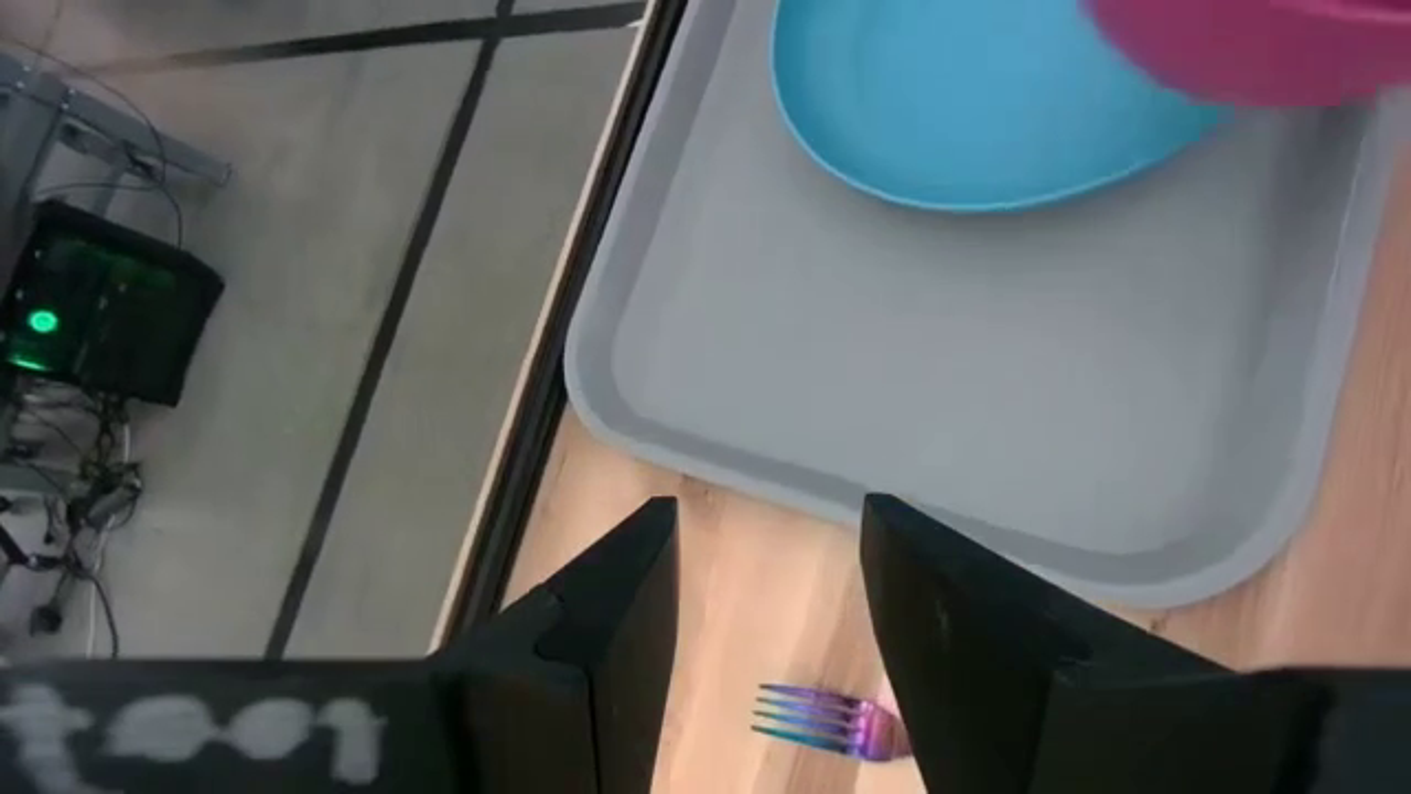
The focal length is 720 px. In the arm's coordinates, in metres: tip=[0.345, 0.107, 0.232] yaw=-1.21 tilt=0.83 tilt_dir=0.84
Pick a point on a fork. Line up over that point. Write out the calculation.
Fork: pixel (825, 717)
Where the gripper would land: (979, 622)
Offset right in the picture ≈ -0.073 m
Offset up in the picture ≈ -0.040 m
Picture right, in the arm's axes = (cos(yaw), sin(yaw)) = (cos(-1.21), sin(-1.21)) = (0.353, -0.936)
Picture up, in the arm's axes = (-sin(yaw), cos(yaw)) = (0.936, 0.353)
Move = offset right * picture right + offset up * picture up = -0.073 * (0.353, -0.936) + (-0.040) * (0.936, 0.353) = (-0.063, 0.054) m
New position = tip + move = (0.345, 0.107) + (-0.063, 0.054) = (0.282, 0.161) m
Length of the move = sqrt((-0.063)^2 + 0.054^2) = 0.083 m
Lined up before moving (within 0.02 m)? 0.083 >= 0.02, so no
